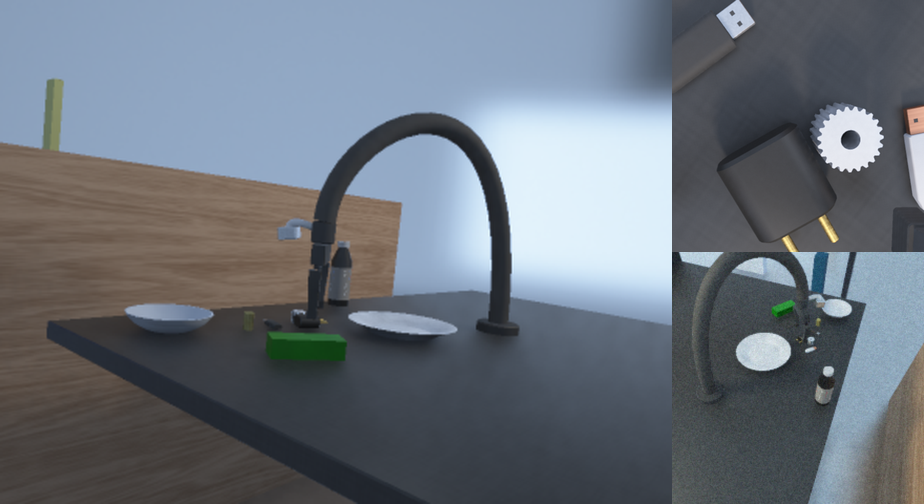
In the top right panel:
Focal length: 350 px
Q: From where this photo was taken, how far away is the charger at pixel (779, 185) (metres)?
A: 0.142 m
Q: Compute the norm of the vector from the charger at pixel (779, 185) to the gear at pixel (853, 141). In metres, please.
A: 0.037 m
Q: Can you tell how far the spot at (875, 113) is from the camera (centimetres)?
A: 16.5 cm
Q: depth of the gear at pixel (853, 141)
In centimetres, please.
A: 15.1 cm
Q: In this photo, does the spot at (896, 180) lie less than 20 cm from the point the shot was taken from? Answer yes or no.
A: Yes
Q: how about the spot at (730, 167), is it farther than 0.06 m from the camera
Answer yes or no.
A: Yes
